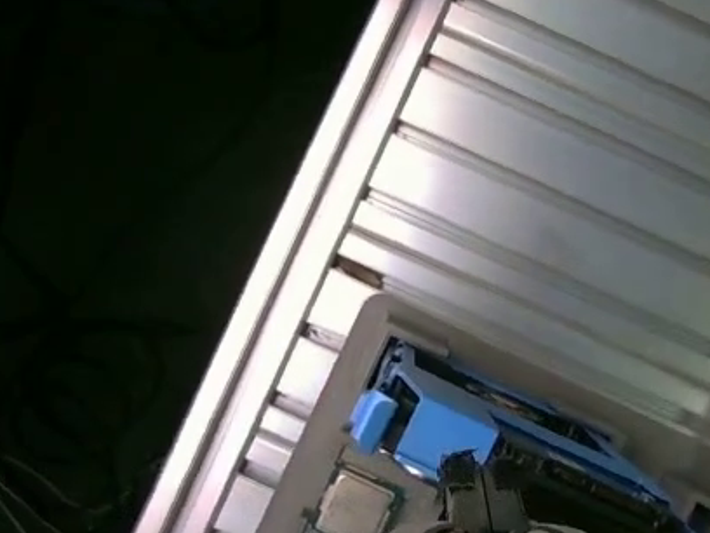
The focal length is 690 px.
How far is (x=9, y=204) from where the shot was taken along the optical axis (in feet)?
4.047

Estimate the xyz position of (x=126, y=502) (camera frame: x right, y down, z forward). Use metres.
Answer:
(-0.391, 0.405, 1.244)

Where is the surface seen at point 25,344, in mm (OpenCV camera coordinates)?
(-563, 131, 1244)

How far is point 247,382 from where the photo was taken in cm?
37.5

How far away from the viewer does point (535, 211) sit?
1.182 feet

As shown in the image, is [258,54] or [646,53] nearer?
[646,53]

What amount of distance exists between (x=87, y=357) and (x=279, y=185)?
442 millimetres

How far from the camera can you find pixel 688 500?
0.312m

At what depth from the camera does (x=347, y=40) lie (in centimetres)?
119.5

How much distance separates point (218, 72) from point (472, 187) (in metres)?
0.942

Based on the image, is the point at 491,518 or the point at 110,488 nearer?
the point at 491,518

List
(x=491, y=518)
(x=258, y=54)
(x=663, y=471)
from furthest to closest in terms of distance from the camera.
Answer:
(x=258, y=54)
(x=663, y=471)
(x=491, y=518)

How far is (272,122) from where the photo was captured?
120.2 cm

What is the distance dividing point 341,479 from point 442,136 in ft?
0.602

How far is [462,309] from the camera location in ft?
1.195

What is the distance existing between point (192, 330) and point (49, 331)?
24.6 cm

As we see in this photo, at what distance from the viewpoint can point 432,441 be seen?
0.689 ft

